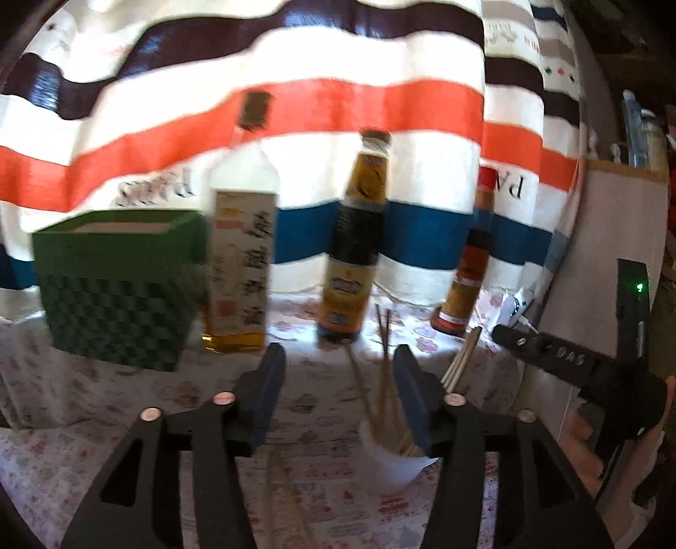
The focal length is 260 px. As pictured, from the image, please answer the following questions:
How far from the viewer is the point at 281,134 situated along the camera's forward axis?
0.731ft

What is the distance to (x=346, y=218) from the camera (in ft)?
0.865

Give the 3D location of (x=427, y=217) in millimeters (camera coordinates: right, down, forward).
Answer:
(91, -65, 242)

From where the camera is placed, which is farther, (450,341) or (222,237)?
(450,341)

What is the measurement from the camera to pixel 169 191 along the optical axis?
238 millimetres

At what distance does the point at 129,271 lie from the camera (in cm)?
15.5

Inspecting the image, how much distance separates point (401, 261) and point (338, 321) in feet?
0.320

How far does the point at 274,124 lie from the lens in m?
0.216

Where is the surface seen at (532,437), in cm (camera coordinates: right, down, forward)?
(6.3, 5.0, 5.4)

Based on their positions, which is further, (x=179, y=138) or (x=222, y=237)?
(x=179, y=138)

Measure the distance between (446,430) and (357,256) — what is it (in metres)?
0.216

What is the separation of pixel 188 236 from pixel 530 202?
0.431 metres

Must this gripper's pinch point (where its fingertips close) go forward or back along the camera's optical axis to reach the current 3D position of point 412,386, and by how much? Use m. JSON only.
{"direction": "back", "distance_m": 0.038}

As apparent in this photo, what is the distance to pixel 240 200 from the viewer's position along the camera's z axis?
198 millimetres

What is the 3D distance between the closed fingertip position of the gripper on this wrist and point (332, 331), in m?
0.170

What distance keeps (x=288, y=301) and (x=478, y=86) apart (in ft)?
1.186

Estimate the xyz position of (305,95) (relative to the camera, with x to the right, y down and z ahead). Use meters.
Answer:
(-0.031, -0.186, 0.210)

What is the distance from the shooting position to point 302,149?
236mm

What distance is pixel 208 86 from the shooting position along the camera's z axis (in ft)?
0.649

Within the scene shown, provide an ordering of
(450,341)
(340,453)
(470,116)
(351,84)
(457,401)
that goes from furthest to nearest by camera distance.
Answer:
(450,341)
(340,453)
(351,84)
(470,116)
(457,401)

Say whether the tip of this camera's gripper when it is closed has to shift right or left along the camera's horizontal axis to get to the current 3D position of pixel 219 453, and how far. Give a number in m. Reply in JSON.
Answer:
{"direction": "left", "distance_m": 0.032}

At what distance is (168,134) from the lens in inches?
8.46

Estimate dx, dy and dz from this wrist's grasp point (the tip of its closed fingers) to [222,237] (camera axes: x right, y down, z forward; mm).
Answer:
(-96, -72, 72)

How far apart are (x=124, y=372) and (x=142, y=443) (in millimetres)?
229

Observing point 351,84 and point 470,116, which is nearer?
point 470,116

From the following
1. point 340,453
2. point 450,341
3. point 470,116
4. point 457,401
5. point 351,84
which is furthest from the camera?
point 450,341

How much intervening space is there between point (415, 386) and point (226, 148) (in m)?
0.258
